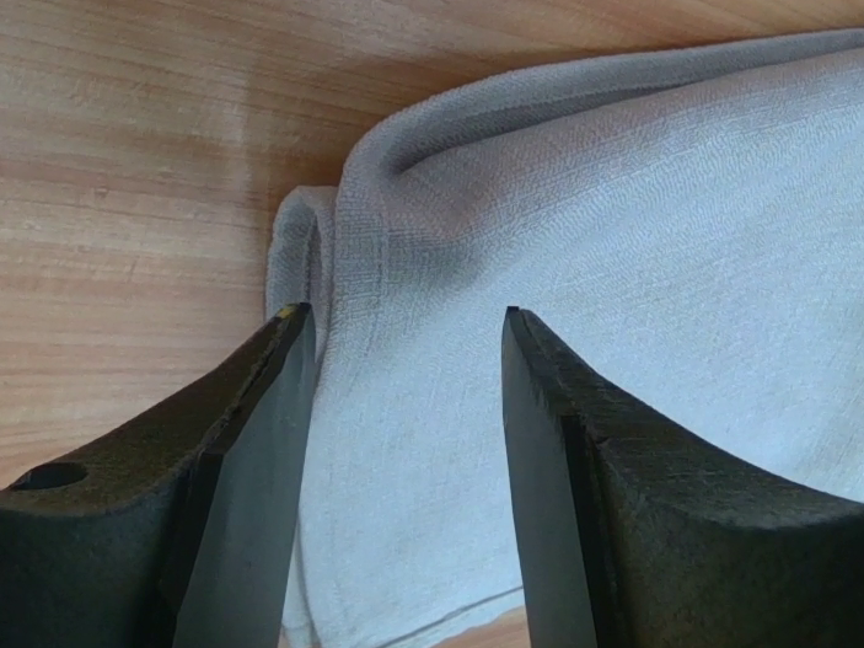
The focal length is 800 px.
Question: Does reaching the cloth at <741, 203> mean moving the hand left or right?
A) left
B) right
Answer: B

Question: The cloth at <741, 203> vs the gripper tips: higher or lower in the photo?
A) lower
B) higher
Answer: B

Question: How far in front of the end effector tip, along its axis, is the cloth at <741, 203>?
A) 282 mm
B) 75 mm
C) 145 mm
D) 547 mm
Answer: B

